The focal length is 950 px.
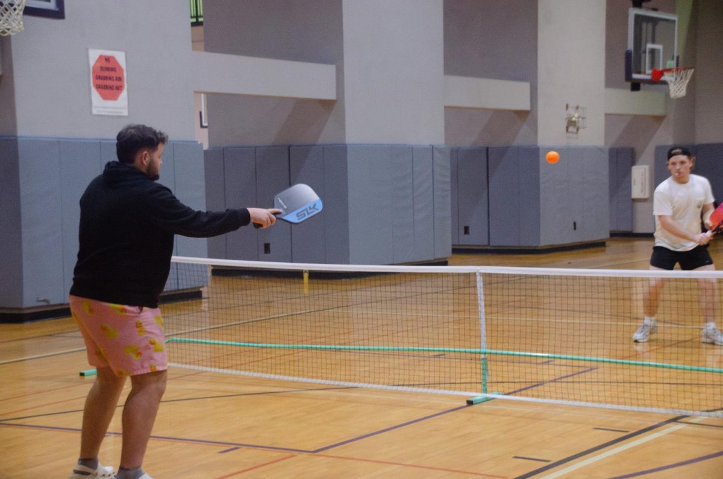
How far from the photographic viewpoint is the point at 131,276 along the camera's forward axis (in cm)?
430

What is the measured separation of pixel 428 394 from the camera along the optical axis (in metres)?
6.87

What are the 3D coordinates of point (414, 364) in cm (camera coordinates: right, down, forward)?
(46, 107, 813)

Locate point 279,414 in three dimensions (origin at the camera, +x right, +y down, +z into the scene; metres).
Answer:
(-0.54, 1.17, 6.34)

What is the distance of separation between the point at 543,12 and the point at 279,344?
12.8m

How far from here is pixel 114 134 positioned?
12.6m

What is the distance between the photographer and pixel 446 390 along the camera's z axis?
23.0 ft

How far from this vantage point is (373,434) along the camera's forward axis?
5.71 m

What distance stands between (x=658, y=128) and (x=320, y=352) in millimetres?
18079

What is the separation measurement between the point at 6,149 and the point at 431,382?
22.5 feet

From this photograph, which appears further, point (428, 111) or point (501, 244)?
point (501, 244)

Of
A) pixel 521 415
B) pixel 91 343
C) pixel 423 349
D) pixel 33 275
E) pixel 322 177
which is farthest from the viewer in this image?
pixel 322 177

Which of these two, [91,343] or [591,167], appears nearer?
[91,343]

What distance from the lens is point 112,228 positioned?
4.33m

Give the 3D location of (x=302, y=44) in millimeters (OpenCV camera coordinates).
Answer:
(-1006, -3341, 16266)

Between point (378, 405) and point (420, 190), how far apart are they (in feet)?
35.8

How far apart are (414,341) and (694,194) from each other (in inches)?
117

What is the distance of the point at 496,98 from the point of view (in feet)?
63.0

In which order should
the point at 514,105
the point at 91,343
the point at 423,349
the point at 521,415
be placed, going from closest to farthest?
the point at 91,343 → the point at 521,415 → the point at 423,349 → the point at 514,105

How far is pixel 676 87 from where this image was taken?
20.0m

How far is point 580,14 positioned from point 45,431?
17.5 metres

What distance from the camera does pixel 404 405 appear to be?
654 centimetres

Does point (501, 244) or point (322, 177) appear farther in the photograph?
point (501, 244)
